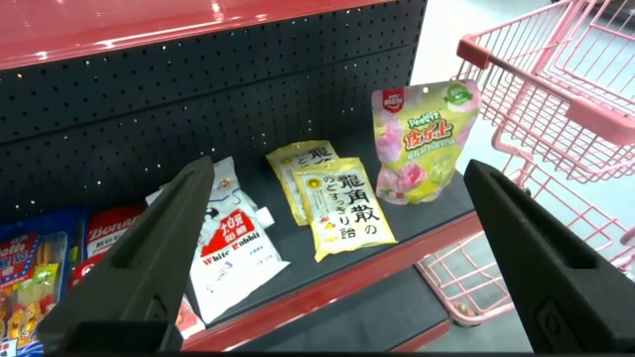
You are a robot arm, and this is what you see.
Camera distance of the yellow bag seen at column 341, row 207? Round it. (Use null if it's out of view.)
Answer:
0.54 meters
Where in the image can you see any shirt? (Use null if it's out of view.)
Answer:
null
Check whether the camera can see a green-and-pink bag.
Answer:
yes
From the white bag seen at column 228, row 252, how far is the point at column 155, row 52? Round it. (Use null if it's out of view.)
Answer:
0.30 meters
